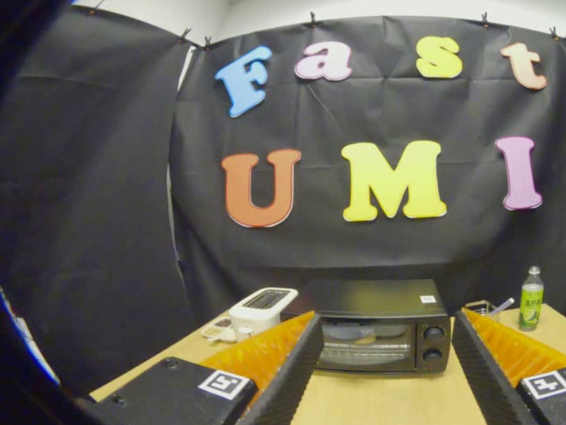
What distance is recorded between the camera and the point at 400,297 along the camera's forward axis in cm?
49.5

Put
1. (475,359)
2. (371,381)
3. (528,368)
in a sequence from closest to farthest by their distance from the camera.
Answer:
1. (528,368)
2. (475,359)
3. (371,381)

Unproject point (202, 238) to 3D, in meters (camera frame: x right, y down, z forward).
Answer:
(-0.324, 0.112, 1.072)

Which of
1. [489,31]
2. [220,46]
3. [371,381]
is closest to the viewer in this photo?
[371,381]

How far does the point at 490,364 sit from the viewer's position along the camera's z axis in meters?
0.066

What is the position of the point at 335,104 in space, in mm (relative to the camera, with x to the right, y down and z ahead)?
(171, -469, 977)

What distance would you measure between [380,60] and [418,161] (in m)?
0.528

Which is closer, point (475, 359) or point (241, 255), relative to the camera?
point (475, 359)

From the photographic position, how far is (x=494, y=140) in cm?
73.1

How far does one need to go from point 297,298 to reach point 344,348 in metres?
0.158

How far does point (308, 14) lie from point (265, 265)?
53.32 inches

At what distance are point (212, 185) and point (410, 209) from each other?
2.469 ft

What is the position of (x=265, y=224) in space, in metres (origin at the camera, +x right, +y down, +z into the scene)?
(-0.062, 0.047, 0.988)

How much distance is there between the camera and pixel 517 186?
66.6cm

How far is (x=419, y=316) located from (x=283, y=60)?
122.1cm

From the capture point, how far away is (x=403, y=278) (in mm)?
784

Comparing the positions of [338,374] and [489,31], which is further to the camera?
[489,31]

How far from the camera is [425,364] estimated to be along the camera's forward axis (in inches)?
15.25

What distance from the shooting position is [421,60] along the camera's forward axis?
858 millimetres

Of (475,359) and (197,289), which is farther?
(197,289)

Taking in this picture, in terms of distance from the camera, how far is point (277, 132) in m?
1.048

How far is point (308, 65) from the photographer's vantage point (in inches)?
40.91

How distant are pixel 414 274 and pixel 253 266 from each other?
550 millimetres
